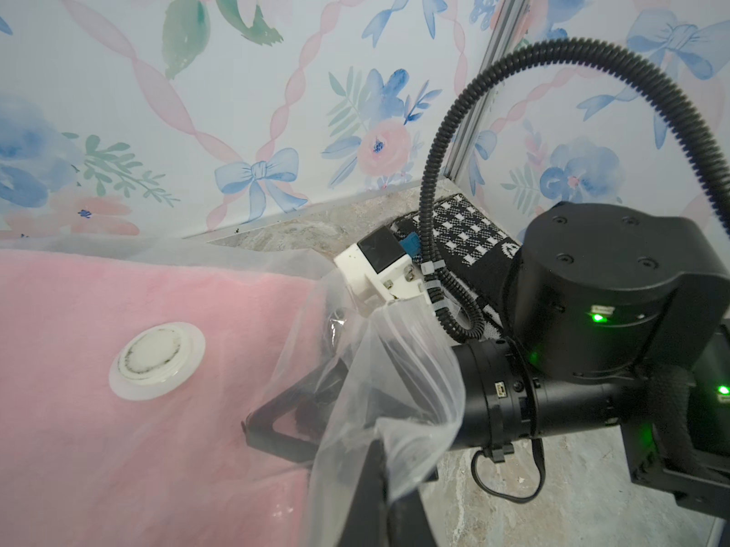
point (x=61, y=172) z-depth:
40.5 centimeters
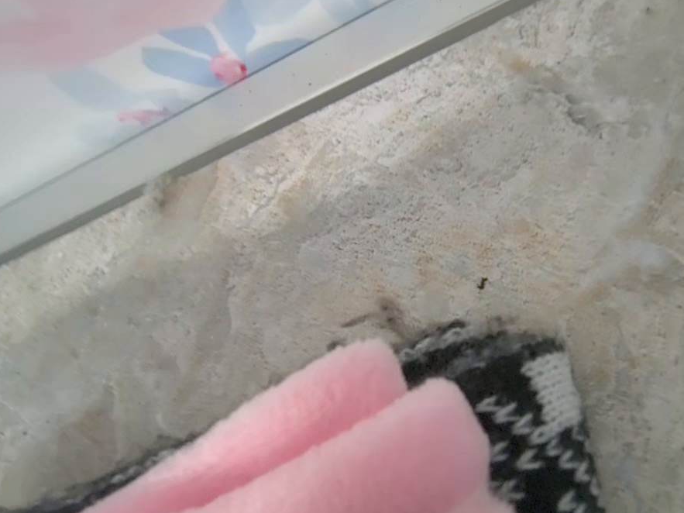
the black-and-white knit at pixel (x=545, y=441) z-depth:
10.0 centimeters
